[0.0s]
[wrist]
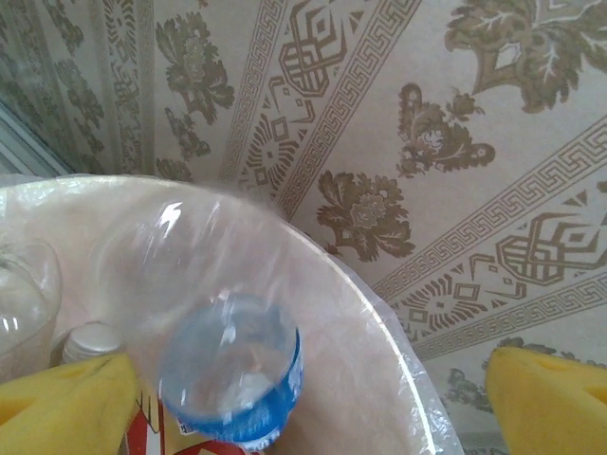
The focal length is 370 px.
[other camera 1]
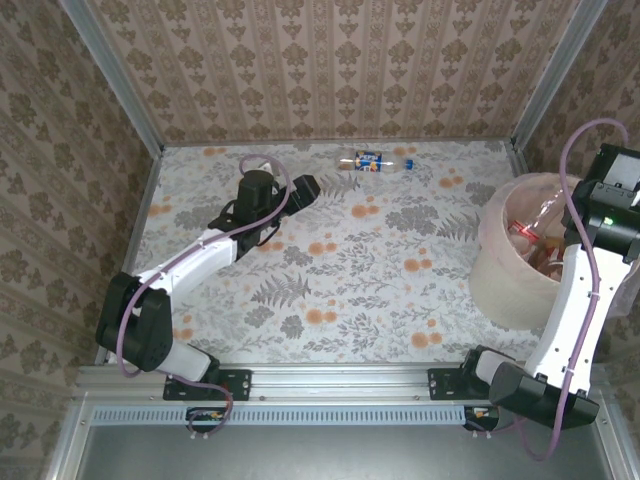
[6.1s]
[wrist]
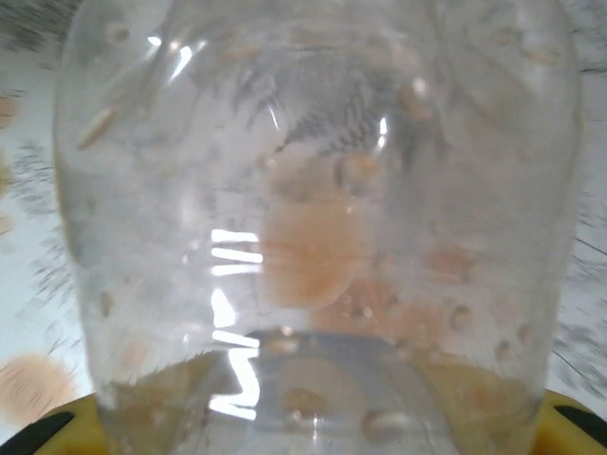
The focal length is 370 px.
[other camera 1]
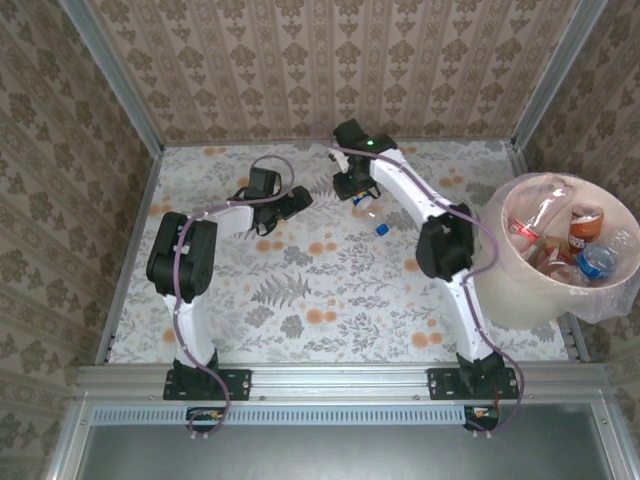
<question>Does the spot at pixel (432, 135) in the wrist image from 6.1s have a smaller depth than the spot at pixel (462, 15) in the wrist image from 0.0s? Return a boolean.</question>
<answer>False</answer>
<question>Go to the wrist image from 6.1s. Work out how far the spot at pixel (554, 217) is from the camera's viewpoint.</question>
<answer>Roughly 19.3 cm</answer>
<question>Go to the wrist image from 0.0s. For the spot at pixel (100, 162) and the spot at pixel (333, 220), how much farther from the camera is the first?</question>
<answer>Roughly 19.8 cm</answer>
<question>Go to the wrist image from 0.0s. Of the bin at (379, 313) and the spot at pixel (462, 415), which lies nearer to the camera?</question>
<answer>The bin at (379, 313)</answer>
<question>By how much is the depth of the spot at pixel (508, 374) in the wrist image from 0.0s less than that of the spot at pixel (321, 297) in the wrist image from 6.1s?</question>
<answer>10.7 cm</answer>
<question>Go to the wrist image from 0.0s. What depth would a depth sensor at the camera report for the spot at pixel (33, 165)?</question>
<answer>Roughly 48.4 cm</answer>
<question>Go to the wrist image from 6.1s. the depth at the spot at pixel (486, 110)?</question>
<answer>Roughly 18.7 cm</answer>
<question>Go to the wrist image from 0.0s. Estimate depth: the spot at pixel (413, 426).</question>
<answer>Roughly 16.5 cm</answer>
